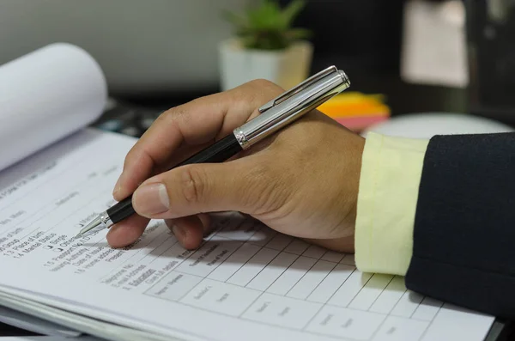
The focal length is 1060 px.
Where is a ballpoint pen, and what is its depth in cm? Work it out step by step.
Pixel: (248, 130)
Opposite edges: (75, 236), (343, 74)
Apparent span = √((343 − 75)² + (236 − 74)²) = 313 px
Real span ≈ 13.9 cm
Depth = focal length × real span / apparent span = 1060 × 13.9 / 313 = 47.1 cm
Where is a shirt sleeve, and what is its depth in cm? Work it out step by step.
Pixel: (387, 203)
Opposite edges: (380, 271), (396, 137)
Apparent span = √((396 − 380)² + (271 − 137)²) = 135 px
Real span ≈ 5.7 cm
Depth = focal length × real span / apparent span = 1060 × 5.7 / 135 = 44.8 cm
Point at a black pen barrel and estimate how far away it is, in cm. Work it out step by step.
Pixel: (199, 157)
Opposite edges: (110, 216), (237, 140)
Apparent span = √((237 − 110)² + (216 − 140)²) = 148 px
Real span ≈ 6.5 cm
Depth = focal length × real span / apparent span = 1060 × 6.5 / 148 = 46.6 cm
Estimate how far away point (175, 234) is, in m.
0.482
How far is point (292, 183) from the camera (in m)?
0.457
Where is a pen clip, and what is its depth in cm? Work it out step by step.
Pixel: (298, 88)
Opposite edges: (259, 111), (336, 67)
Apparent span = √((336 − 259)² + (111 − 67)²) = 89 px
Real span ≈ 4.0 cm
Depth = focal length × real span / apparent span = 1060 × 4.0 / 89 = 47.6 cm
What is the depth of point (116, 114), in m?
0.629
